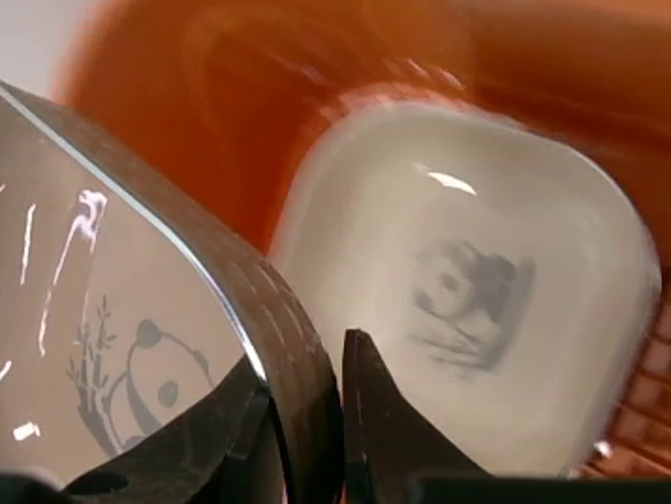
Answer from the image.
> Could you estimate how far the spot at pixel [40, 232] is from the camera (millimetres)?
193mm
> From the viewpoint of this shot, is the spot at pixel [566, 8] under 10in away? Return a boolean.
true
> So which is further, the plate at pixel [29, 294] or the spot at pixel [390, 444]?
the plate at pixel [29, 294]
